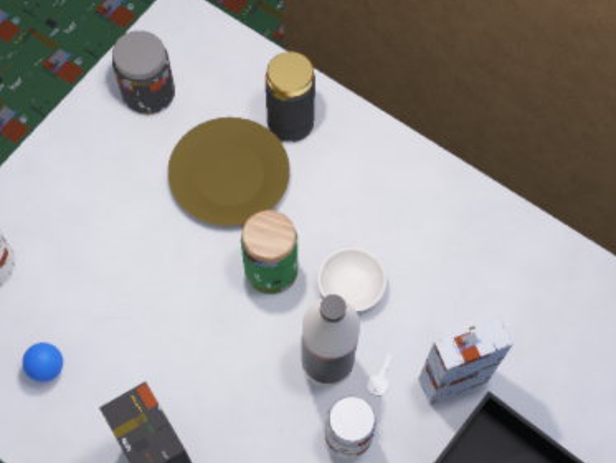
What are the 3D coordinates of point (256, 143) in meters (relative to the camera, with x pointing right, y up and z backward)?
(-0.073, 0.126, -1.430)

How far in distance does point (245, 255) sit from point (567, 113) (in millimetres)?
719

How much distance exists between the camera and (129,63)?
136.9 centimetres

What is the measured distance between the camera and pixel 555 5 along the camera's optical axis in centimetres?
151.3

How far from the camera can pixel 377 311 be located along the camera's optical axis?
1.337m

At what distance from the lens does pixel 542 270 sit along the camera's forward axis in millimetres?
1365

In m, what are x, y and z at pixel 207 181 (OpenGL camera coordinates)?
(-0.142, 0.071, -1.411)

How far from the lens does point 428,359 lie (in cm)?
120.7

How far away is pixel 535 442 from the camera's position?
4.062ft

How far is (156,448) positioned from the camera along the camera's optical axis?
107.3 cm

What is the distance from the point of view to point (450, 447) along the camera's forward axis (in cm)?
119.9
